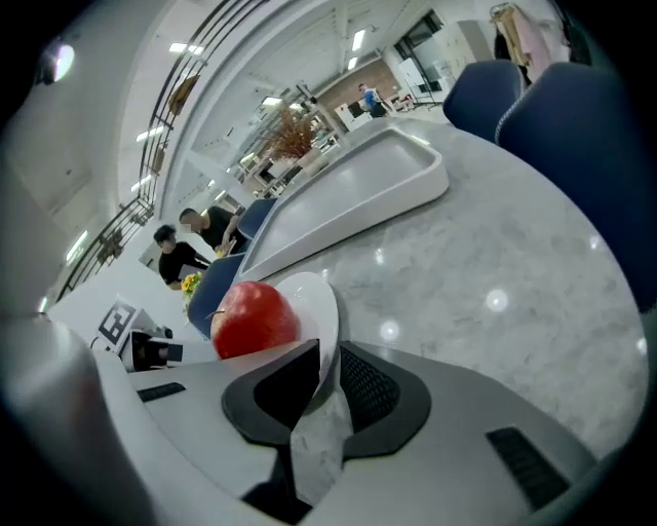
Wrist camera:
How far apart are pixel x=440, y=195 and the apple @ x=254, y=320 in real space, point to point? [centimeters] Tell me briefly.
distance from pixel x=440, y=195 to the apple @ x=254, y=320 is roughly 20.6cm
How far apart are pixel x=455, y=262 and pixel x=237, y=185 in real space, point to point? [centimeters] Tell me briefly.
distance from pixel x=455, y=262 to pixel x=237, y=185 is roughly 336.1cm
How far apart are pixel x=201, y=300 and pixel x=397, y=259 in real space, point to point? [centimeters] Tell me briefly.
distance from pixel x=201, y=300 to pixel x=397, y=259 is roughly 61.9cm
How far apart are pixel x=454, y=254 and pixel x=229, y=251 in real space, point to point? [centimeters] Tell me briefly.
distance from pixel x=454, y=254 to pixel x=229, y=251 is roughly 139.6cm
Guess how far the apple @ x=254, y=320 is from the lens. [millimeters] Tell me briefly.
The apple @ x=254, y=320 has a depth from the camera of 110mm.
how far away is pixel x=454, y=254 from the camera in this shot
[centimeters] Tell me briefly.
Relative to the camera, pixel x=454, y=254 sits at a depth of 9.7cm.
